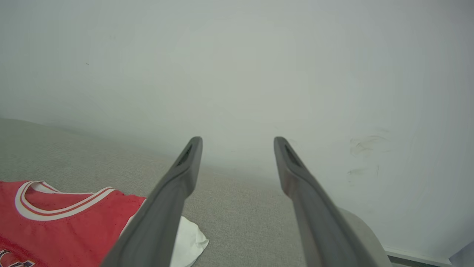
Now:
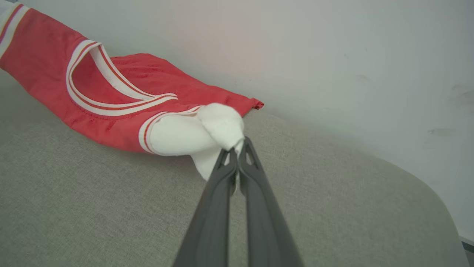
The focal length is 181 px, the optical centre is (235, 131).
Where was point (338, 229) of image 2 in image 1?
[289, 262]
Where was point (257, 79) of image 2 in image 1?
[217, 147]
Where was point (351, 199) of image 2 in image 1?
[296, 237]
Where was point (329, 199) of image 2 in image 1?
[280, 240]
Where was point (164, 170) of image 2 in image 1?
hidden
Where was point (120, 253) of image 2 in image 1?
out of view
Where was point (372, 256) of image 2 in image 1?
out of view
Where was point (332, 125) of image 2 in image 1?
hidden
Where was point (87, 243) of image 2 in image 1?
out of view
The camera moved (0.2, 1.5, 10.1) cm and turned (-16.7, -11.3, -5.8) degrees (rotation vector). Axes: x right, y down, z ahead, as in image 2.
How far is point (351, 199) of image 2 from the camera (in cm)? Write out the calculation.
In image 1: (296, 237)
Lens distortion: small
Corrected for the turn = (296, 237) rotated by (16.7, 11.3, 5.8) degrees = (320, 187)
Parallax in x = 320 − 351 = -31 px
Pixels from centre = 320 − 235 = 85 px
Depth = (focal length × move right − pixels from centre × move ahead) ÷ parallax = (181 × 0.2 − 85 × 10.1) ÷ (-31) = (36.2 − 858.5) ÷ (-31) = -822.3 ÷ (-31) = 26.5 cm
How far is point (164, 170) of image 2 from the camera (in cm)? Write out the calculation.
In image 1: hidden, so can't triangulate
Estimated depth ≈ 23.2 cm
